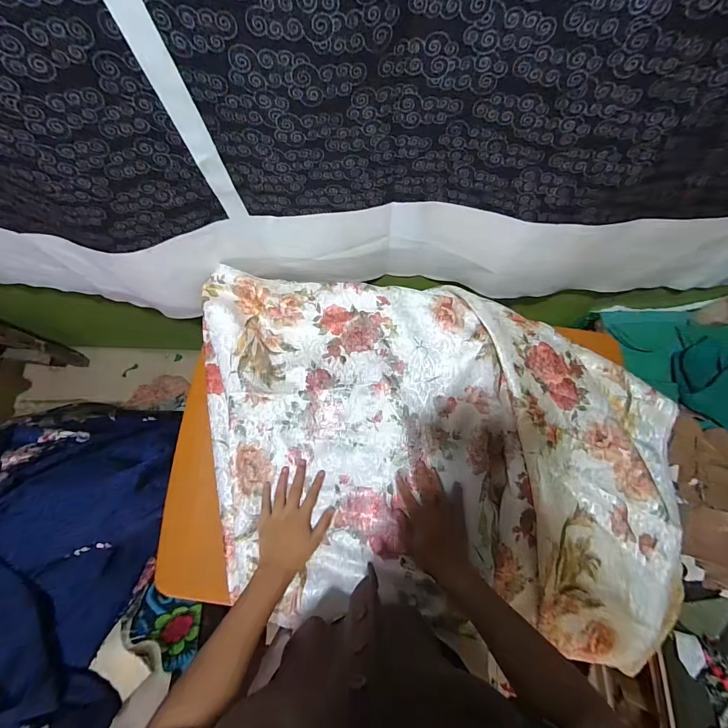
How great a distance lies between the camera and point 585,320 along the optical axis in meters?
0.91

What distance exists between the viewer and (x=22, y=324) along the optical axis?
1042 mm

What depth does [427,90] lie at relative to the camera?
1.236ft

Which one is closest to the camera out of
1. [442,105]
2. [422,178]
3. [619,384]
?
[442,105]

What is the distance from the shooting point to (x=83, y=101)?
338mm

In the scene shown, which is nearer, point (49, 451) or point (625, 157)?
point (625, 157)

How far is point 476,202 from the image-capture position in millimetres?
528

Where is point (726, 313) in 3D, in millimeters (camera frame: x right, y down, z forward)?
(708, -98, 705)

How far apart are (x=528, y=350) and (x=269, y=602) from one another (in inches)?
20.41

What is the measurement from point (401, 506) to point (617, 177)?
20.86 inches

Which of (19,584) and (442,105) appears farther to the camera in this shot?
(19,584)

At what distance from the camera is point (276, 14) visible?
0.958 ft

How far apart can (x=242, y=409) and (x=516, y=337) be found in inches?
17.97

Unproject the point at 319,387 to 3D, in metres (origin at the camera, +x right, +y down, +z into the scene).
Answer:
(-0.073, 0.039, 0.592)

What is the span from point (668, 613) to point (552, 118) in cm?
68.6

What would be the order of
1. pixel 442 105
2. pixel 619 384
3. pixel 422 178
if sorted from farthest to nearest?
pixel 619 384
pixel 422 178
pixel 442 105

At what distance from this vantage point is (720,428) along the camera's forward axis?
66.3 centimetres

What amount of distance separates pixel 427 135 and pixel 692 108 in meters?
0.26

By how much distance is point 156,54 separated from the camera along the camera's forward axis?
0.33 m

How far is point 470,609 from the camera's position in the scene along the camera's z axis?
0.46 m

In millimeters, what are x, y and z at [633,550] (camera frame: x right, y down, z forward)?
(394, 273, 529)

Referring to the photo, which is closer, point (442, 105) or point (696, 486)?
point (442, 105)

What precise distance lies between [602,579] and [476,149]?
1.979 ft
